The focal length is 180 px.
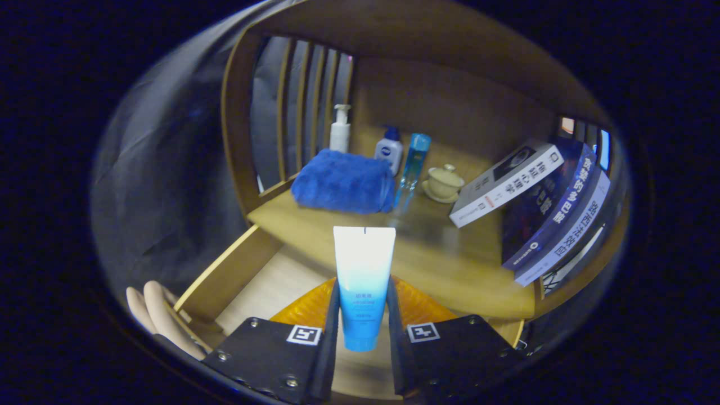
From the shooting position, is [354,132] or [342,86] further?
[354,132]

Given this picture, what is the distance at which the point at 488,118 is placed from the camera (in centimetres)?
28.3

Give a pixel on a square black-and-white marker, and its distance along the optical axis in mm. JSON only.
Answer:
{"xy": [304, 335], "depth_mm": 59}

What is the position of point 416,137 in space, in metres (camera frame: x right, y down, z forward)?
(0.099, -0.157, 0.313)

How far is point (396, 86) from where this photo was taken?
0.325 meters

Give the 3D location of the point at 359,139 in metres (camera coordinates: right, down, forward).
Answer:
(-0.012, -0.215, 0.454)

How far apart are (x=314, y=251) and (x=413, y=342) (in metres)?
0.195

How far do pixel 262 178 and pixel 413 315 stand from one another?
712 millimetres

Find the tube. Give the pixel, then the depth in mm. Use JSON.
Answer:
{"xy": [362, 282], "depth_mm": 116}

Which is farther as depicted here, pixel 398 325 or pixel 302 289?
pixel 302 289

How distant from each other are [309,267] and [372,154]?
351 mm

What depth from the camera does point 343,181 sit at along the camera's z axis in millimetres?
276

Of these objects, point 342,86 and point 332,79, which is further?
point 342,86

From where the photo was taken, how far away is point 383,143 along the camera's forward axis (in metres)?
0.380

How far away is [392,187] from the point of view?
29.4cm

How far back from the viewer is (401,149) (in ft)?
1.243

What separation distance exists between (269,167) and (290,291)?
502mm

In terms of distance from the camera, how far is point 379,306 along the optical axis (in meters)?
0.118

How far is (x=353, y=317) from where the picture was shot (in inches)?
4.50
